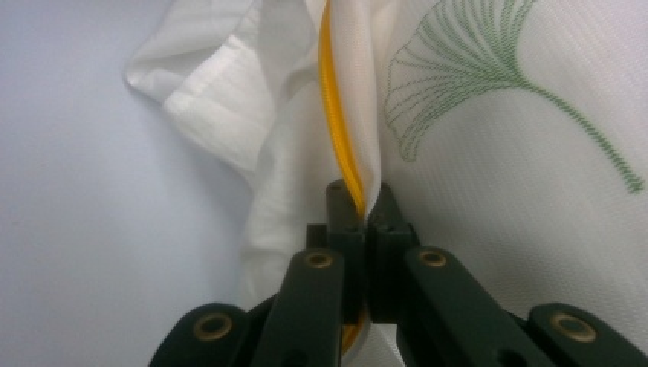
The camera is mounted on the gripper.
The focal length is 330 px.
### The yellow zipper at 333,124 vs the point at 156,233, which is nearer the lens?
the yellow zipper at 333,124

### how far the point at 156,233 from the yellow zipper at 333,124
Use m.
0.102m

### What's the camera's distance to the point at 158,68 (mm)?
168mm

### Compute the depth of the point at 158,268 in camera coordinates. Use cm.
14.6cm

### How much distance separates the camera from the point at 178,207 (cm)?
15.5cm

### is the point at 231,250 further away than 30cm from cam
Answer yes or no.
no

